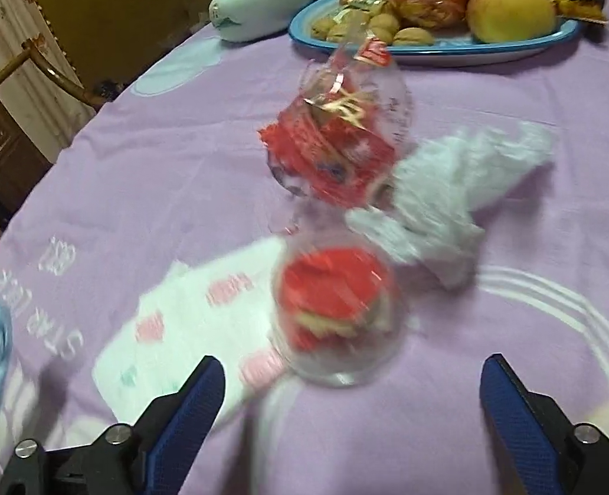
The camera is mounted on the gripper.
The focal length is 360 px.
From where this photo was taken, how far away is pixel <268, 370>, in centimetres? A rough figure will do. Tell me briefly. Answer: 14 cm from the camera.
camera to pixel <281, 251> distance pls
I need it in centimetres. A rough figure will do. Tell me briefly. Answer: The depth is 18 cm.
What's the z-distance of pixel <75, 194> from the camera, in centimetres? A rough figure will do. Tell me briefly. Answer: That's 30 cm.
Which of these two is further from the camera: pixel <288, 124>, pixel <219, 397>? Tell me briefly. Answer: Pixel <288, 124>, I'd say.
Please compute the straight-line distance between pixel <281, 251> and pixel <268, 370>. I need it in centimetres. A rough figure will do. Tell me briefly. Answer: approx 6 cm
